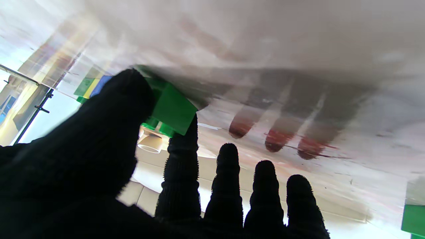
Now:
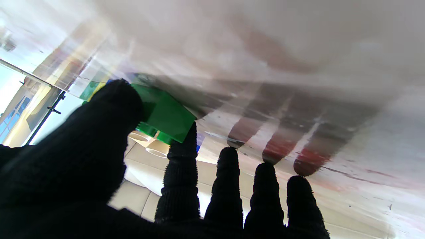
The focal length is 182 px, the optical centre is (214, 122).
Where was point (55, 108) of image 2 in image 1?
[43, 107]
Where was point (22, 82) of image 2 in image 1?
[6, 81]
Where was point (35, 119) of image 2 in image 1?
[22, 119]
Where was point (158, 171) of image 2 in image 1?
[152, 166]
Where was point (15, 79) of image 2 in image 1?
out of view
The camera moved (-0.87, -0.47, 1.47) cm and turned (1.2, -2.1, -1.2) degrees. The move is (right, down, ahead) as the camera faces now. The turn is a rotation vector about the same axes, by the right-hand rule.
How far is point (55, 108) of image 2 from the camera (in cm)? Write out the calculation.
Same point in image 1: (43, 107)
Lens distortion: small
With the camera's turn undone = (43, 107) rotated by (-1.2, 2.1, 1.2) degrees = (56, 108)
Shift in x = 56 - 55 = 1 px, too small to triangulate
Depth by eye ≈ 157.9 cm
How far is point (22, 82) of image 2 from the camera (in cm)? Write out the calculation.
Same point in image 1: (6, 81)
Lens distortion: too large to triangulate
Depth by eye ≈ 172.6 cm
